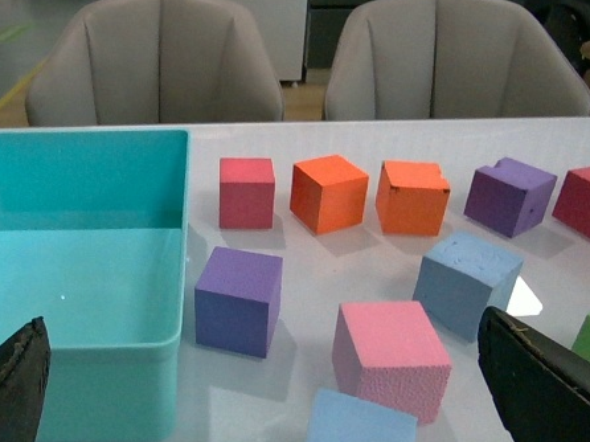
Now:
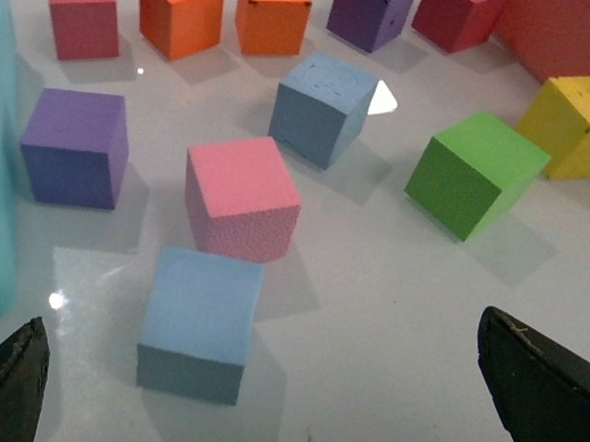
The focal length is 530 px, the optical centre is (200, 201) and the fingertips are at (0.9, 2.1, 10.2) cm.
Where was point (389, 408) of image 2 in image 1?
out of view
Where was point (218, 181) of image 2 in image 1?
[370, 335]
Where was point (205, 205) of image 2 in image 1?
[357, 355]
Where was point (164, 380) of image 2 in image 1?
out of view
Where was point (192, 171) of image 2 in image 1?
[343, 324]
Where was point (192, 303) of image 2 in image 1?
out of view
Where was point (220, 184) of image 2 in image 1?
[371, 338]
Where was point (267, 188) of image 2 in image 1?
[417, 347]
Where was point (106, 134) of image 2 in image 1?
[268, 287]
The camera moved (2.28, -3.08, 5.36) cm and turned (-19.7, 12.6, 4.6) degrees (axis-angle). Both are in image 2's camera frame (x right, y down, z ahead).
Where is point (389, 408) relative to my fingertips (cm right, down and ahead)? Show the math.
In image 1: out of view, so can't triangulate
Depth by eye ≈ 30.7 cm
Right of the camera = (x - centre x) * depth / focal length = (389 - 200) * 30.7 / 530 = 10.9 cm
Down from the camera = (y - centre y) * depth / focal length = (408 - 201) * 30.7 / 530 = 12.0 cm
Offset = (right, down, depth) - fingertips = (10.9, 12.0, 30.7) - (0.9, 2.1, 10.2) = (10.0, 9.9, 20.5) cm
Between the fingers? no
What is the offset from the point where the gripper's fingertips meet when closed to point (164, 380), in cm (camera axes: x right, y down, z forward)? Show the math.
In image 1: out of view, so can't triangulate
Depth by eye ≈ 28.9 cm
Right of the camera = (x - centre x) * depth / focal length = (164 - 200) * 28.9 / 530 = -2.0 cm
Down from the camera = (y - centre y) * depth / focal length = (380 - 201) * 28.9 / 530 = 9.8 cm
Offset = (right, down, depth) - fingertips = (-2.0, 9.8, 28.9) - (0.9, 2.1, 10.2) = (-2.9, 7.7, 18.7) cm
Between the fingers? no
